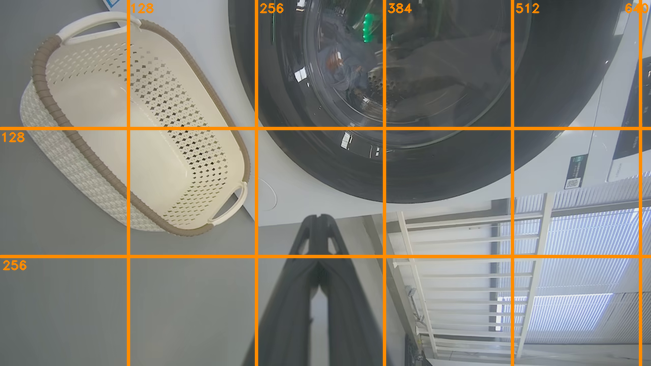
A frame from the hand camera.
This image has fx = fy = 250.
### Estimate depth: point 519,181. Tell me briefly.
Around 15.8 inches.

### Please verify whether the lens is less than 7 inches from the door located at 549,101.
No.

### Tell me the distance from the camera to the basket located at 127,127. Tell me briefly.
Estimated at 16.4 inches.

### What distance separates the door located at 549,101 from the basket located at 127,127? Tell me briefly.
Around 24.8 inches.

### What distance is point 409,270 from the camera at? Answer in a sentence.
That's 75.6 inches.

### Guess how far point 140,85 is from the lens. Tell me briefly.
Looks like 16.1 inches.

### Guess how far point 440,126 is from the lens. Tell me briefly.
Roughly 15.5 inches from the viewpoint.

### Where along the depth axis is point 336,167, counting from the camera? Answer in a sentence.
It's roughly 16.7 inches from the lens.

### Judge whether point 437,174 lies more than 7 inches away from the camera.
Yes.

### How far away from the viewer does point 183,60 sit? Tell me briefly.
Approximately 15.2 inches.

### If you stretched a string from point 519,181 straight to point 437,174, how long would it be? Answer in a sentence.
They're about 5.5 inches apart.

